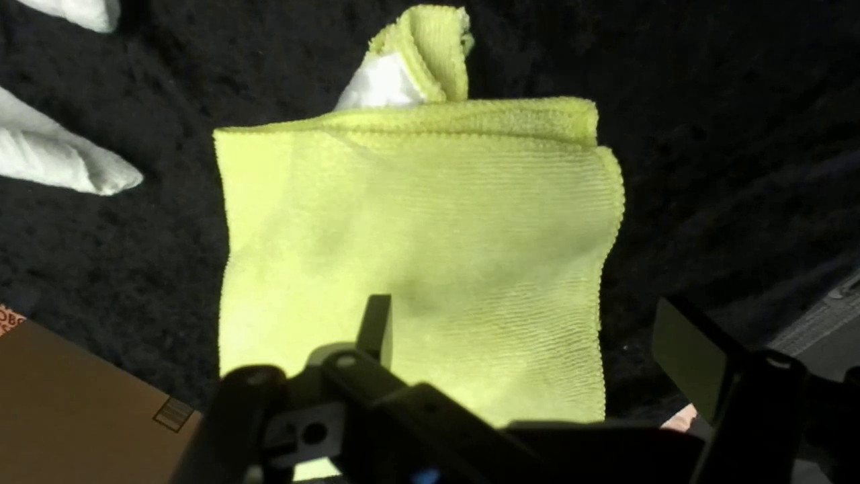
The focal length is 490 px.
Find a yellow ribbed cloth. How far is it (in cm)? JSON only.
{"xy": [440, 204], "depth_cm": 17.1}
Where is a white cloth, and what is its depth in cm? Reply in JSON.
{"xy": [49, 156], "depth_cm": 18.1}
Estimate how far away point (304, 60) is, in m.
0.18
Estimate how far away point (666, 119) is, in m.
0.18
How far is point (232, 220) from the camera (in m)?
0.19
